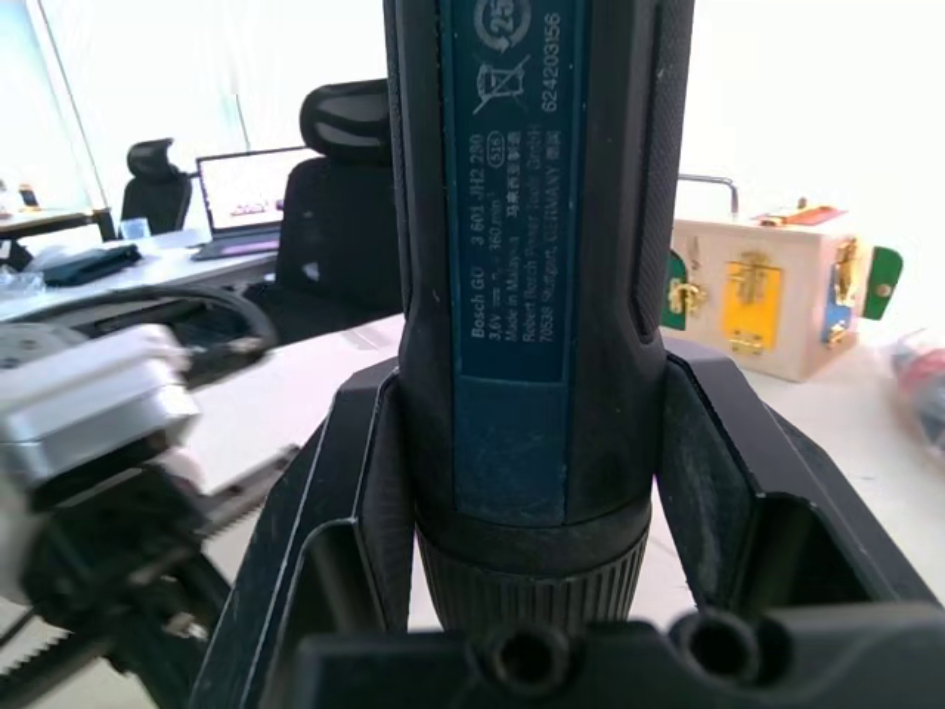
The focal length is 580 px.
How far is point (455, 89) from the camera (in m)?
0.064
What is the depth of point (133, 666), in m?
0.163
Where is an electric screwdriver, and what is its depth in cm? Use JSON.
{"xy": [536, 110], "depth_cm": 6.1}
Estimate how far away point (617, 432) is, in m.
0.075
